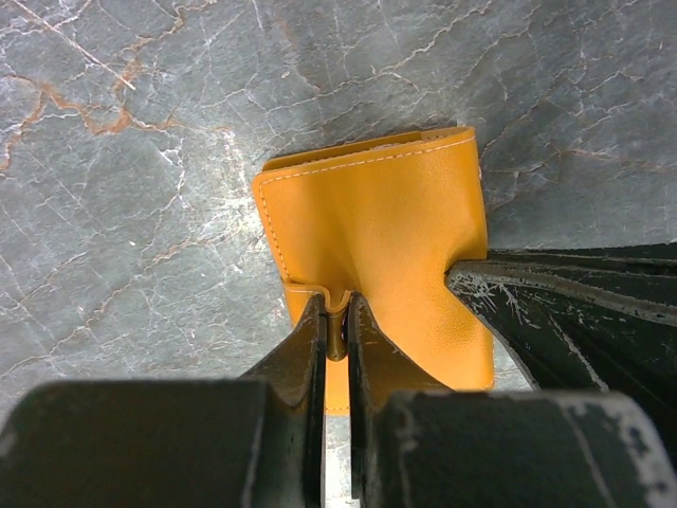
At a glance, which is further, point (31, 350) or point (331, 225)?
point (31, 350)

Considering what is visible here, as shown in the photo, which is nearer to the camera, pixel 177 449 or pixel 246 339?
pixel 177 449

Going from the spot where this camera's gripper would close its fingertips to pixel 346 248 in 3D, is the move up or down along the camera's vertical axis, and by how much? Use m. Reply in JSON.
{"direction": "up", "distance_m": 0.022}

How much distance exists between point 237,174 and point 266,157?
0.041 ft

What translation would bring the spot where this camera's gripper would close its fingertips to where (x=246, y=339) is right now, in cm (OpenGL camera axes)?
(-4.0, -1.6, -2.8)

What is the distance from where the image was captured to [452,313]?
0.154m

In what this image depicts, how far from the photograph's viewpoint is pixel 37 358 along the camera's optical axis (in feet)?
0.588

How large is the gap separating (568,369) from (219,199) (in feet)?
0.423

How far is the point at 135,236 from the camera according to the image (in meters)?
0.160

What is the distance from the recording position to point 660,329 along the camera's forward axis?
0.090 m

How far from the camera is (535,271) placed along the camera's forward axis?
0.398 ft

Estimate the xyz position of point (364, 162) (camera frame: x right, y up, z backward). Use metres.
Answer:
(0.006, 0.029, -0.130)

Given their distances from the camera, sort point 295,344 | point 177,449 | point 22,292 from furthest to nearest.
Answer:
1. point 22,292
2. point 295,344
3. point 177,449

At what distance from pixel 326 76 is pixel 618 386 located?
0.126 metres

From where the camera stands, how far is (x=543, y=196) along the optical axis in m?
0.156

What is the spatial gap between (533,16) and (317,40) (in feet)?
0.233

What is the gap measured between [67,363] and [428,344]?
156mm

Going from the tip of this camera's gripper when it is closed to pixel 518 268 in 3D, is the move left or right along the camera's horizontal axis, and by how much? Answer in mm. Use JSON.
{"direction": "right", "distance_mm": 56}

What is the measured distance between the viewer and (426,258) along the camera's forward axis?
0.475 ft

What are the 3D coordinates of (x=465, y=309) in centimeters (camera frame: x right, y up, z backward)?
(4.5, -2.0, -15.4)

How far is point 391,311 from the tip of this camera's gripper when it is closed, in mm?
19

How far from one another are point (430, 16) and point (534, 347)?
0.112m

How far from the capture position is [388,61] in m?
0.138

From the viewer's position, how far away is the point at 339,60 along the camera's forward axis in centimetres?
13.8

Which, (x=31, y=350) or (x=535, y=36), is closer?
(x=535, y=36)

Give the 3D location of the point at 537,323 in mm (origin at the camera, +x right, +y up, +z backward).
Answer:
(58, -21, -125)

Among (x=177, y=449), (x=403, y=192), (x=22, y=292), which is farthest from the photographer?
(x=22, y=292)
